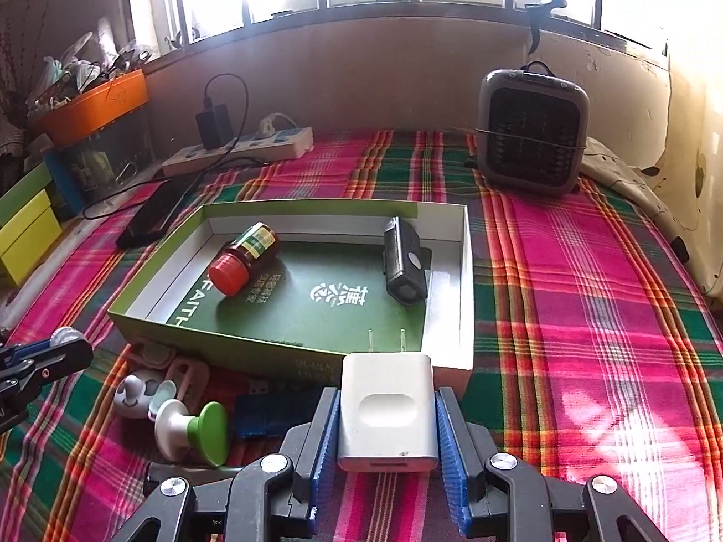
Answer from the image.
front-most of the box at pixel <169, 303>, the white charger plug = the white charger plug
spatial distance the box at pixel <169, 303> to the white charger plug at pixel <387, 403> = 8.5 in
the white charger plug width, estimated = 1.2 in
